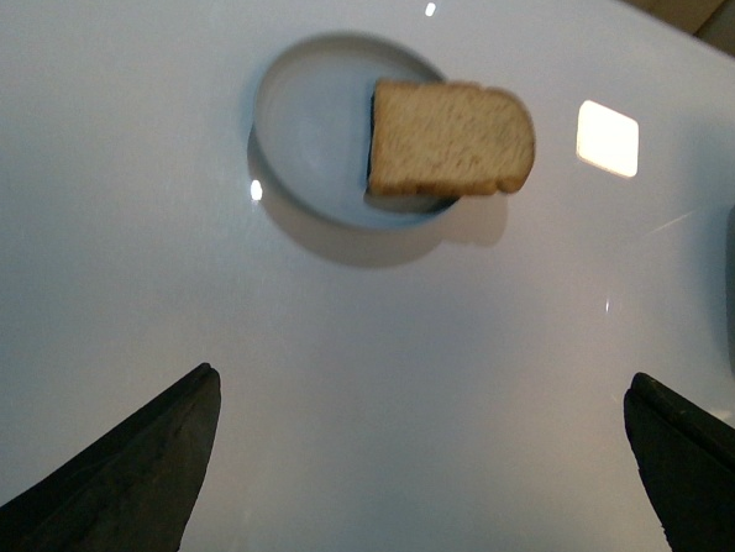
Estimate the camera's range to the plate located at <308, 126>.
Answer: 0.422 m
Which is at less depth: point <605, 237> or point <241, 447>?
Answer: point <241, 447>
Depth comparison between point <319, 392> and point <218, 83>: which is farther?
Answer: point <218, 83>
